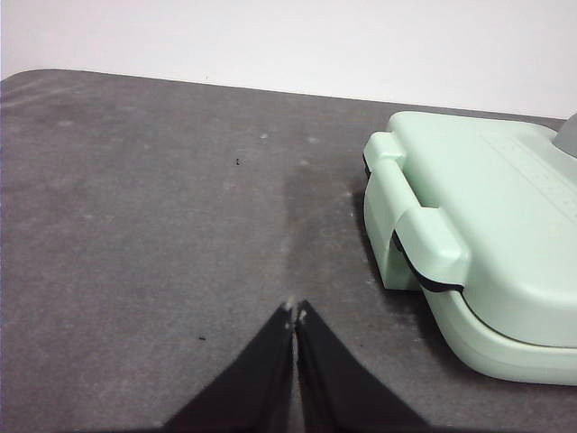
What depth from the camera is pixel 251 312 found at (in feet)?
0.900

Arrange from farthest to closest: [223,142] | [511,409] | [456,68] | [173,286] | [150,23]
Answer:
1. [456,68]
2. [150,23]
3. [223,142]
4. [173,286]
5. [511,409]

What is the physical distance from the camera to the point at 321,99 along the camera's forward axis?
0.682m

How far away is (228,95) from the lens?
0.646 meters

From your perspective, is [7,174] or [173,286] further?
[7,174]

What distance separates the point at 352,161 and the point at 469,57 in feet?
1.152

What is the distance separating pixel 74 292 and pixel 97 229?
0.071 m

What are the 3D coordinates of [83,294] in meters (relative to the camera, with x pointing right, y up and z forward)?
(-0.139, -0.051, 0.271)

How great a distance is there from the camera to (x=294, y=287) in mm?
299

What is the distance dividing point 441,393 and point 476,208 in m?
0.110

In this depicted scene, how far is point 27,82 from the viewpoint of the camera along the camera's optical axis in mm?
592

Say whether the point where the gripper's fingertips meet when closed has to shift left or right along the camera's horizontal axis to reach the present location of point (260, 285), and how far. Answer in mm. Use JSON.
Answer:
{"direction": "left", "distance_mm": 27}

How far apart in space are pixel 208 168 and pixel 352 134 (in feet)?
0.732

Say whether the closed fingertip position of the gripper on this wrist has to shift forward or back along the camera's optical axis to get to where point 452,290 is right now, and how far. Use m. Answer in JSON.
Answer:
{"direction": "forward", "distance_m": 0.105}

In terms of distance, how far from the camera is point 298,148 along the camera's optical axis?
0.507 meters

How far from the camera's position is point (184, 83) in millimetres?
670

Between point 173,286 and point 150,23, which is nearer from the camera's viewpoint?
point 173,286

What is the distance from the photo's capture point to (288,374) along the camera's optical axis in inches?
4.08

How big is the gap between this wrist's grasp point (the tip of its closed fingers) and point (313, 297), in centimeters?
17.3

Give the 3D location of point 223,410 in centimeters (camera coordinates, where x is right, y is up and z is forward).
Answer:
(-1.2, -3.3, 7.1)

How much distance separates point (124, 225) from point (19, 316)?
4.18 inches

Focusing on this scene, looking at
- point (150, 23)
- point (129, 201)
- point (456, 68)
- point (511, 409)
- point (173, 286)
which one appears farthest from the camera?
point (456, 68)

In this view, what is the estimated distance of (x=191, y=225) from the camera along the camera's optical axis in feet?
1.139

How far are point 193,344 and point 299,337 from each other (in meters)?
0.166

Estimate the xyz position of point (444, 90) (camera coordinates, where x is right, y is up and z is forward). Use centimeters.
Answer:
(25.6, 21.8, 70.9)

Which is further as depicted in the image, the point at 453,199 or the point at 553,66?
the point at 553,66

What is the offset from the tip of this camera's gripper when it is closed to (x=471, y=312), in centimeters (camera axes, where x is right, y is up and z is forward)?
(9.2, -2.1, 9.4)
